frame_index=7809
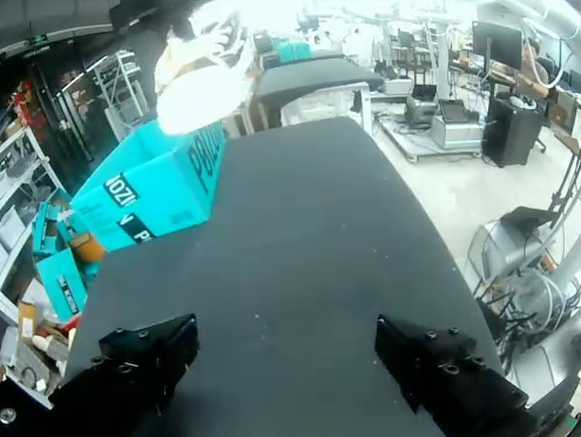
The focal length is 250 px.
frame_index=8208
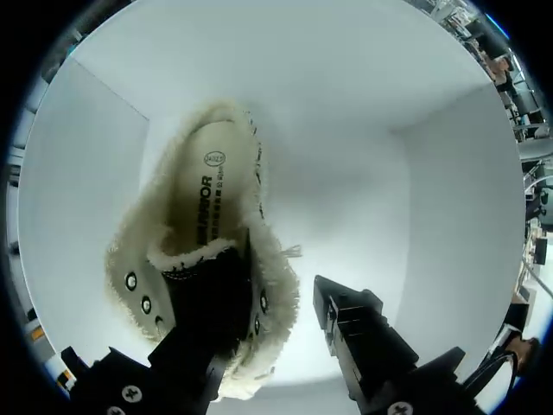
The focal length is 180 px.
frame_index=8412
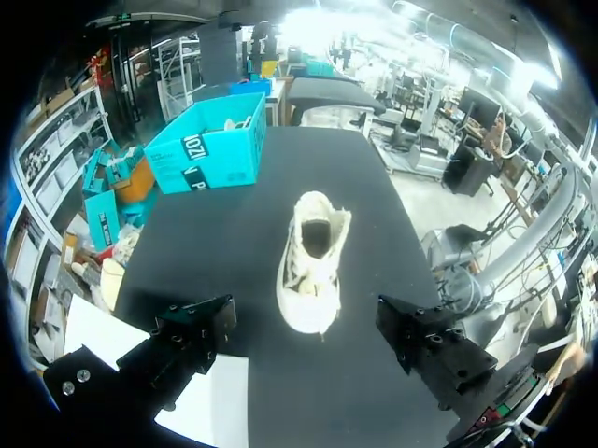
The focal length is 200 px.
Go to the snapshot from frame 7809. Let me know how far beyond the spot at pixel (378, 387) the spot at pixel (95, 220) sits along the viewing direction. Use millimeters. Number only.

196

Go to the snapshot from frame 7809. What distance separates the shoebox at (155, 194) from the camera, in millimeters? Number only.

397

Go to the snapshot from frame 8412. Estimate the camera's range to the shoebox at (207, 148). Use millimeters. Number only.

380

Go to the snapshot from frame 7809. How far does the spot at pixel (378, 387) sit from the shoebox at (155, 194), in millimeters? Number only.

444

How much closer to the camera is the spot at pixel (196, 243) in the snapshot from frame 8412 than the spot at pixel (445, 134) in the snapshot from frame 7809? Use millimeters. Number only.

1184

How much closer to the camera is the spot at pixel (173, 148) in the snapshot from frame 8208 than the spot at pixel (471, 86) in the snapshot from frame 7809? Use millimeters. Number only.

2691

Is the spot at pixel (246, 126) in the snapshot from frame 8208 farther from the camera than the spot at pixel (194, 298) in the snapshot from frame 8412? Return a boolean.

false

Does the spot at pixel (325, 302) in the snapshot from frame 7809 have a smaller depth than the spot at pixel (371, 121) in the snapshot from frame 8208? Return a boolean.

false

